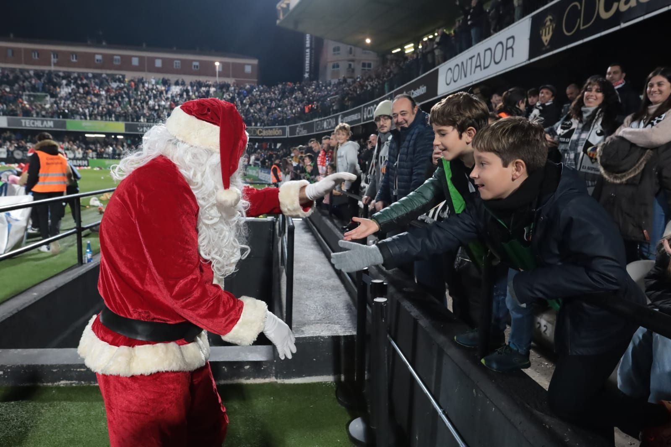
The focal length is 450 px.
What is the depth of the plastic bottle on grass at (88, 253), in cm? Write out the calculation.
Edge pixels: (87, 240), (89, 262)
Actual span ~ 28.8 cm
Span in pixels = sqrt((89 - 87)**2 + (262 - 240)**2) = 22 px
Depth = focal length * actual span / span in pixels = 450 * 28.8 / 22 = 589.1 cm
